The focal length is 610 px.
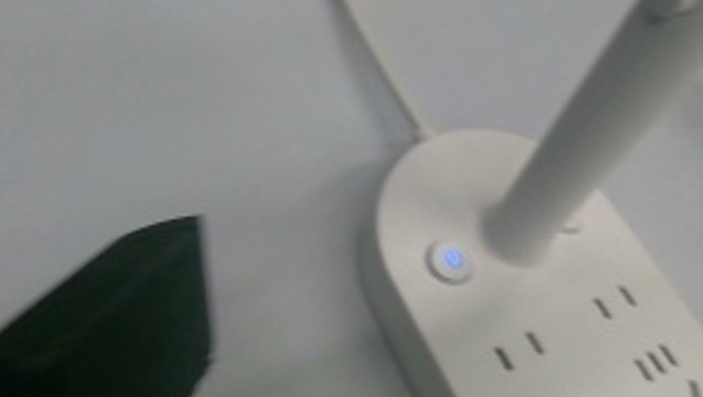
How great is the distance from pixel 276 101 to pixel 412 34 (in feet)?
0.28

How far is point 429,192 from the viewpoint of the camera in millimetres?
216

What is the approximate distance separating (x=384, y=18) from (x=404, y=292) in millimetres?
169

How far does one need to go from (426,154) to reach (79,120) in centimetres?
13.5

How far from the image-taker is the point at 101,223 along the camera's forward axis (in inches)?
8.83

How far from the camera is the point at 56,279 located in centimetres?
21.1

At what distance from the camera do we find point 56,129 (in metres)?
0.24

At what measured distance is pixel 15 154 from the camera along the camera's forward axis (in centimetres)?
23.4

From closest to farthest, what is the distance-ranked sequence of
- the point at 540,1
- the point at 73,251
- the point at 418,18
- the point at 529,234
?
the point at 529,234, the point at 73,251, the point at 418,18, the point at 540,1

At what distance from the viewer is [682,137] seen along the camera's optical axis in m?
0.30

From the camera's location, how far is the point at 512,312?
19.5cm

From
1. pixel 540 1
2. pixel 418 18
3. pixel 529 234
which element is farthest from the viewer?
pixel 540 1

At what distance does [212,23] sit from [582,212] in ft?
0.61

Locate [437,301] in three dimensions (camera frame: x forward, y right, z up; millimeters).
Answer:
(193, 28, -33)

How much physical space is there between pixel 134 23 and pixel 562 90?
20.7 centimetres

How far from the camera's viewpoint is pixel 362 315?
0.22 m

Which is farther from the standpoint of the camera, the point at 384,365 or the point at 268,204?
the point at 268,204

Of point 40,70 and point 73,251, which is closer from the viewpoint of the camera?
point 73,251

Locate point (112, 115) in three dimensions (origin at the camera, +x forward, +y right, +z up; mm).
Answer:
(249, -93, 33)

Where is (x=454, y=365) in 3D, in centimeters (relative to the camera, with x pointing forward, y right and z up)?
(18.3, 3.2, -5.1)

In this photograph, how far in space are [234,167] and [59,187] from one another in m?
0.06

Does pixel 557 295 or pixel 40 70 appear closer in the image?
pixel 557 295

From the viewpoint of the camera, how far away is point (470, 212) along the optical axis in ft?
0.70
